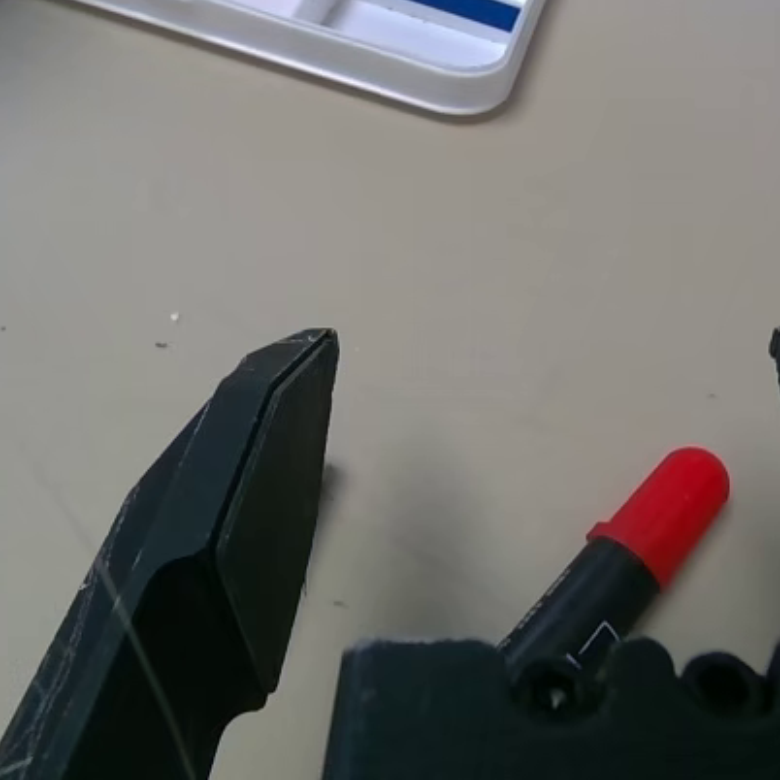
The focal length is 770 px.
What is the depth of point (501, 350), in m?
0.18
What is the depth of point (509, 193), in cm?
20.9
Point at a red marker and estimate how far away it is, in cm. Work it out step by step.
Location: (662, 517)
Endpoints: (586, 542), (652, 596)
Apparent size = √((652 − 586)² + (596 − 542)²) = 85 px
Actual size ≈ 1.6 cm
Depth = focal length × actual size ÷ apparent size = 770 × 1.6 ÷ 85 = 14.5 cm
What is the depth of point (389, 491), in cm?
16.5
